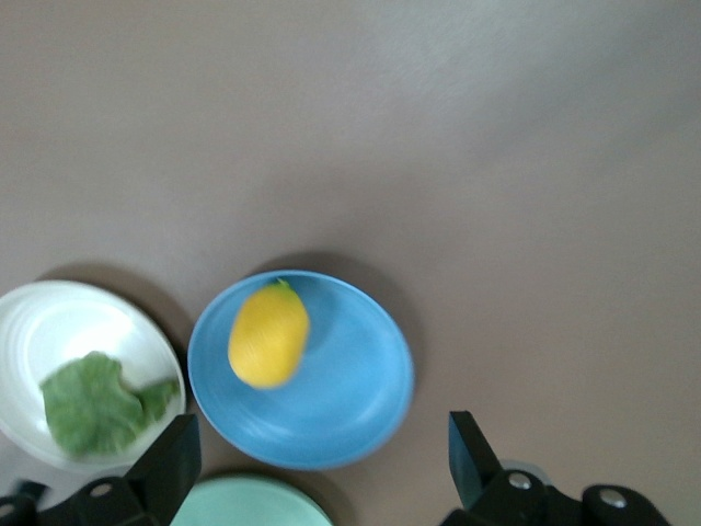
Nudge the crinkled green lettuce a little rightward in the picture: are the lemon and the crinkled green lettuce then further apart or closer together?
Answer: closer together
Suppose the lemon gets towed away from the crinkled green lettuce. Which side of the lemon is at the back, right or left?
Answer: left
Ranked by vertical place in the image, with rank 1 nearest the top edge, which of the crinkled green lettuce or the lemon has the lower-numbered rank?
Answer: the lemon
